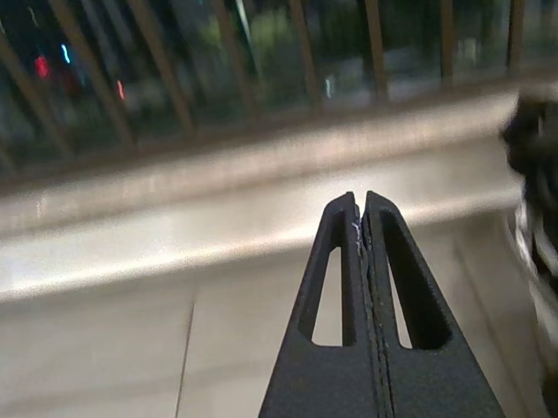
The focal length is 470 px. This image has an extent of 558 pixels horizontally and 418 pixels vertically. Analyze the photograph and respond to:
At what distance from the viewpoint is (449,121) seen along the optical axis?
88.6cm

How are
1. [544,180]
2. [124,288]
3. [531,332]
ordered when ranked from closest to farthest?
[544,180], [531,332], [124,288]

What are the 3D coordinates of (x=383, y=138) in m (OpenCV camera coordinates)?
(0.201, -0.135, 0.894)

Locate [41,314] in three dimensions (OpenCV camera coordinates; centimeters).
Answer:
(-55.3, 24.8, 113.4)

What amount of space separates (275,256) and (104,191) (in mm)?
374

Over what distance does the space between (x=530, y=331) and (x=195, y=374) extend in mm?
628

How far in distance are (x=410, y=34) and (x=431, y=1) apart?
65 mm

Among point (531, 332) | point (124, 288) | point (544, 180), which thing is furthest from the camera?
point (124, 288)

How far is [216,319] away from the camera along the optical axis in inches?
39.40

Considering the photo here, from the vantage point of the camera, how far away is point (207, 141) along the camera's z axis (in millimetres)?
946

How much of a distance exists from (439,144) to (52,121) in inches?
29.14

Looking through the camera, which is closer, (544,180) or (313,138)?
(544,180)

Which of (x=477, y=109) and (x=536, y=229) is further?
(x=477, y=109)

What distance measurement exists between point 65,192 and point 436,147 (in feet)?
2.47

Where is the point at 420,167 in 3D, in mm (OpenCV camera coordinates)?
(267, -78, 873)

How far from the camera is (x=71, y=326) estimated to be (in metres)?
1.11

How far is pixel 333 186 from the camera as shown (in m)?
0.92

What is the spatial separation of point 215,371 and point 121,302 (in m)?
0.32

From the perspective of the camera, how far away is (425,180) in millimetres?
912

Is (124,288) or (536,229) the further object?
(124,288)

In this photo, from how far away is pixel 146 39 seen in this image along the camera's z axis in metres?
0.85

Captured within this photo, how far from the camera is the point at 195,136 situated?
37.42 inches

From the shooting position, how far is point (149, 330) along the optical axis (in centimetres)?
103.4
